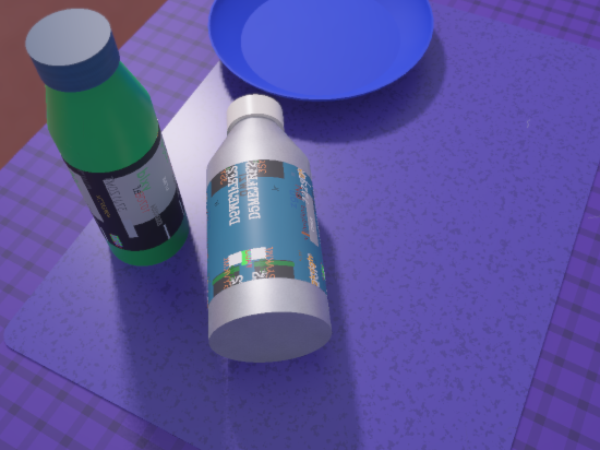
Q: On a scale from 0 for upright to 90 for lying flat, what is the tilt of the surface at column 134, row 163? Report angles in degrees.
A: About 1°.
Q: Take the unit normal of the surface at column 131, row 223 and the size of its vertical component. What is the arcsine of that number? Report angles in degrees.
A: About 0°.
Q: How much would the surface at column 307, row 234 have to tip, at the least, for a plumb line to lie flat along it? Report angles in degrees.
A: About 40°.
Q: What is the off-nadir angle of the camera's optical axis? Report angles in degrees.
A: About 33°.
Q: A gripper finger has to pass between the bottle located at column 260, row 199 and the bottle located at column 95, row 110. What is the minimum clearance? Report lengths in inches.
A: About 0.5 in.
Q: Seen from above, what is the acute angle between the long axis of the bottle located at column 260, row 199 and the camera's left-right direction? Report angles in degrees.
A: About 85°.
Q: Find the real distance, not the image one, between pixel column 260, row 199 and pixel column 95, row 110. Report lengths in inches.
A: About 3.1 in.
